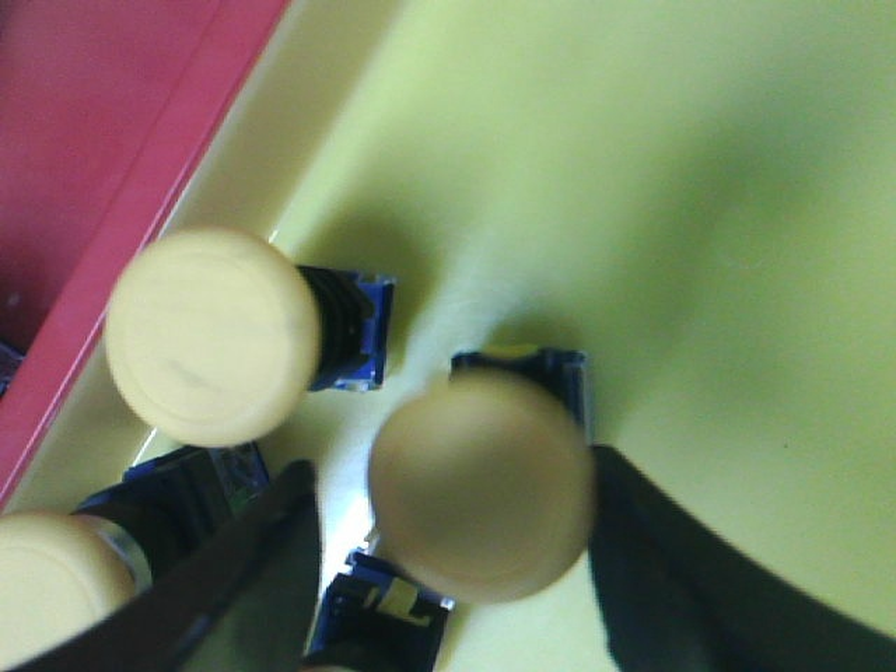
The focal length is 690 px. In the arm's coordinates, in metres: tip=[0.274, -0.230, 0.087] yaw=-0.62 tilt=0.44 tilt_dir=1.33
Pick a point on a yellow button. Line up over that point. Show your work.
Yellow button: pixel (479, 486)
Where the gripper would land: (461, 508)
Gap right in the picture ≈ 0.005 m
Gap up in the picture ≈ 0.006 m
Picture right, in the arm's axes = (cos(yaw), sin(yaw)) = (cos(-0.62), sin(-0.62)) = (0.814, -0.581)
Picture up, in the arm's axes = (-sin(yaw), cos(yaw)) = (0.581, 0.814)
Move = gap right * picture right + gap up * picture up = 0.005 * (0.814, -0.581) + 0.006 * (0.581, 0.814) = (0.008, 0.002) m
New position = tip + move = (0.274, -0.230) + (0.008, 0.002) = (0.282, -0.228) m
Length of the move = sqrt(0.008^2 + 0.002^2) = 0.008 m
Lined up already (within 0.02 m)? 0.008 < 0.02, so yes
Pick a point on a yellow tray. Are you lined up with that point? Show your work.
Yellow tray: pixel (702, 182)
Where the gripper would land: (461, 508)
Gap right in the picture ≈ 0.053 m
Gap up in the picture ≈ 0.069 m
Picture right, in the arm's axes = (cos(yaw), sin(yaw)) = (cos(-0.62), sin(-0.62)) = (0.814, -0.581)
Picture up, in the arm's axes = (-sin(yaw), cos(yaw)) = (0.581, 0.814)
Move = gap right * picture right + gap up * picture up = 0.053 * (0.814, -0.581) + 0.069 * (0.581, 0.814) = (0.083, 0.025) m
New position = tip + move = (0.274, -0.230) + (0.083, 0.025) = (0.357, -0.205) m
Length of the move = sqrt(0.083^2 + 0.025^2) = 0.087 m
Lined up (within 0.02 m)? 0.087 >= 0.02, so no
